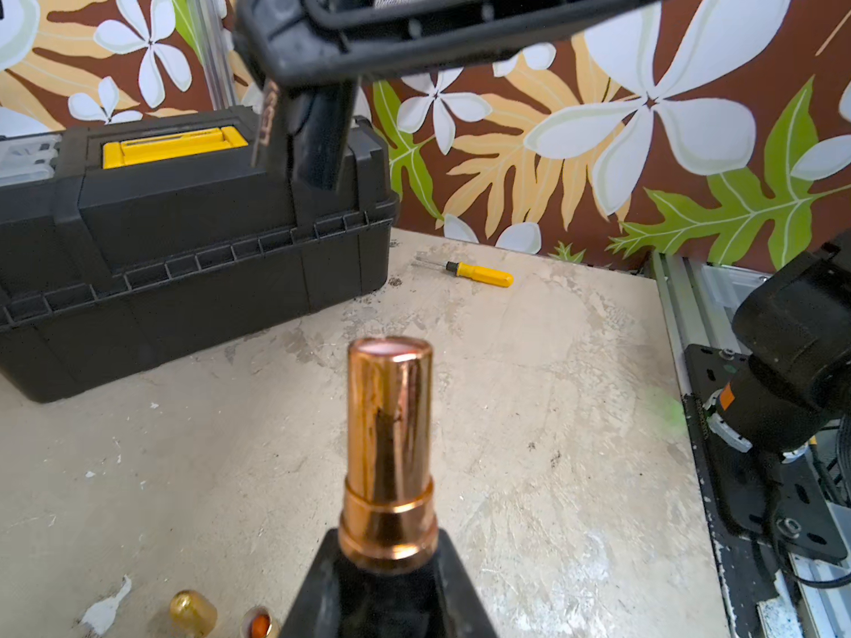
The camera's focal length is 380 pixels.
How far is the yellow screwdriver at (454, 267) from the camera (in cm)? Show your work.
Actual size ~ 14.1 cm
Opposite edges: (416, 258), (513, 282)
Size in the image = sqrt((513 - 416)**2 + (282 - 258)**2) = 100 px
Depth = focal length * actual size / size in the image = 380 * 14.1 / 100 = 53.6 cm
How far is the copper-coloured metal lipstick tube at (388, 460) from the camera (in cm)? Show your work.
Actual size ~ 4.1 cm
Opposite edges: (388, 337), (388, 573)
Size in the image = 573 - 337 = 236 px
Depth = focal length * actual size / size in the image = 380 * 4.1 / 236 = 6.6 cm
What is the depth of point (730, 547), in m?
0.279
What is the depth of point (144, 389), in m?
0.385
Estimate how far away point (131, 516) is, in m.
0.295
